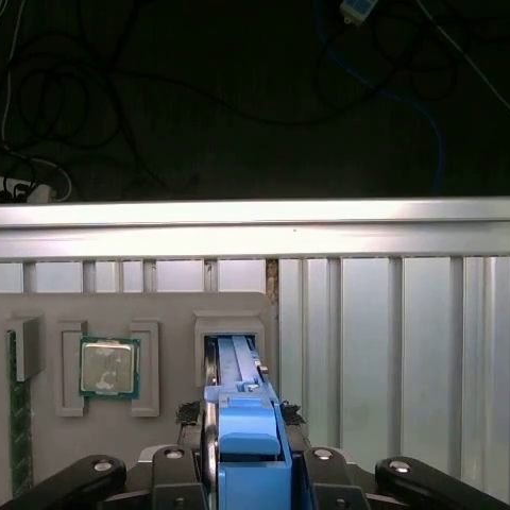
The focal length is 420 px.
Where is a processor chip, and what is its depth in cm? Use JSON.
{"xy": [106, 367], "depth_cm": 25.4}
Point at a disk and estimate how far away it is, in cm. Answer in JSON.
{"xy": [240, 410], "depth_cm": 12.8}
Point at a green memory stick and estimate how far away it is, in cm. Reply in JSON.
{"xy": [21, 425], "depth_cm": 25.6}
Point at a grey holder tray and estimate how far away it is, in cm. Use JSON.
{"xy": [176, 318], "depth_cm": 26.5}
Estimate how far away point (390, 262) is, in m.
0.269
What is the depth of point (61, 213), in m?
0.271
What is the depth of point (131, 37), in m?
1.060
